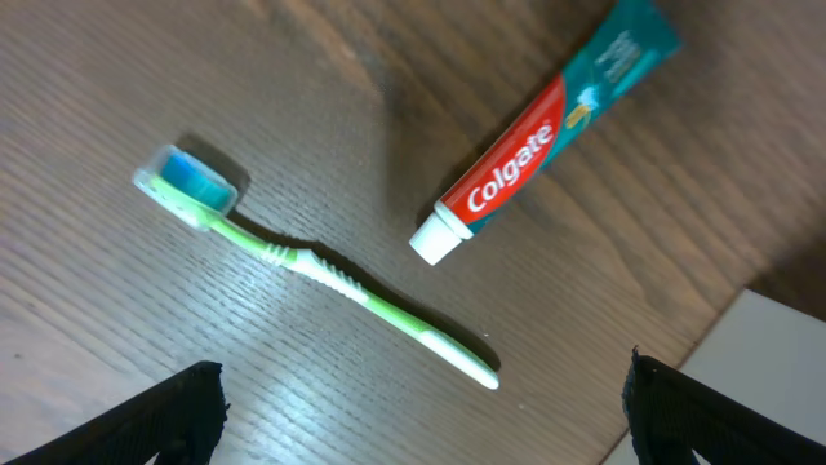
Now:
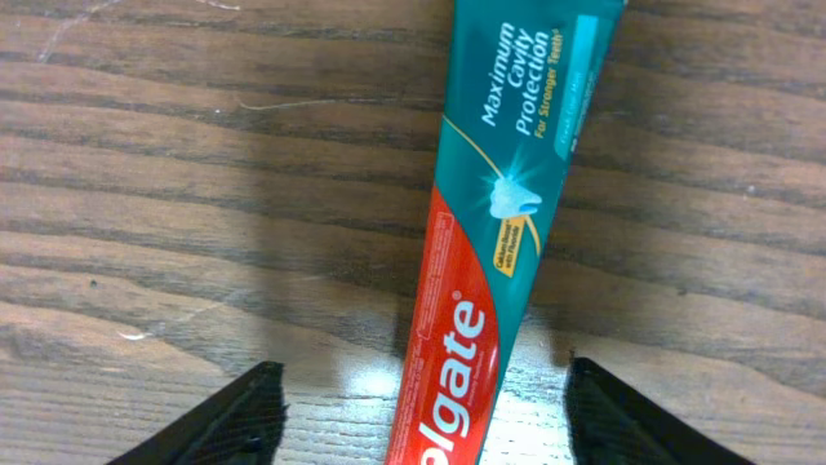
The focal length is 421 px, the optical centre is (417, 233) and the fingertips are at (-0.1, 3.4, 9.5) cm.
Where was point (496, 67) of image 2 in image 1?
[612, 44]
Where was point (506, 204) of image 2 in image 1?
[584, 98]
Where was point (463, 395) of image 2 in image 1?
[522, 166]
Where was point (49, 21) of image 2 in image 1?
out of view
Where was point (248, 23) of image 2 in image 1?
out of view
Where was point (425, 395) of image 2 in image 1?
[505, 156]
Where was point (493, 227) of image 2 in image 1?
[575, 104]
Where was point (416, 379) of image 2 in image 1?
[506, 148]
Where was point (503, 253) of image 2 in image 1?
[571, 118]
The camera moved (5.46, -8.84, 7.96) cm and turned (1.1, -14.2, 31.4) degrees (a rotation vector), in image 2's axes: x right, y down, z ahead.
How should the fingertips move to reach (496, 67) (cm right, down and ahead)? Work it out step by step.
In image 1: (612, 44)
Lens distortion: small
Corrected for the turn = (612, 44) rotated by (-1.1, 14.2, -31.4) degrees = (599, -80)
Shift in y = -80 - 67 = -147 px
Pixels from centre = -80 - 233 = -313 px
Depth = (focal length * move down - pixels from centre * move ahead) / shift = (421 * (-8.84) - (-313) * 7.96) / (-147) = (-3721.64 - (-2491.48)) / (-147) = -1230.16 / (-147) = 8.4 cm
Right of the camera = (x - centre x) * depth / focal length = (496 - 417) * 8.4 / 421 = 1.6 cm
Down from the camera = (y - centre y) * depth / focal length = (67 - 233) * 8.4 / 421 = -3.3 cm
From the fingertips = (right, down, depth) - fingertips = (1.6, -3.3, 8.4) - (-0.1, 3.4, 9.5) = (1.7, -6.7, -1.1) cm
If I closed now, would that point be between the fingertips? no
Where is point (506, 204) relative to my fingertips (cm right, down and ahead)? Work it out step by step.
In image 1: (584, 98)
Lens distortion: small
Corrected for the turn = (584, 98) rotated by (-1.1, 14.2, -31.4) degrees = (603, -12)
Shift in y = -12 - 204 = -216 px
Pixels from centre = -12 - 233 = -245 px
Depth = (focal length * move down - pixels from centre * move ahead) / shift = (421 * (-8.84) - (-245) * 7.96) / (-216) = (-3721.64 - (-1950.2)) / (-216) = -1771.44 / (-216) = 8.2 cm
Right of the camera = (x - centre x) * depth / focal length = (506 - 417) * 8.2 / 421 = 1.7 cm
Down from the camera = (y - centre y) * depth / focal length = (204 - 233) * 8.2 / 421 = -0.6 cm
From the fingertips = (right, down, depth) - fingertips = (1.7, -0.6, 8.2) - (-0.1, 3.4, 9.5) = (1.8, -4.0, -1.3) cm
If I closed now, would that point be between the fingertips? no
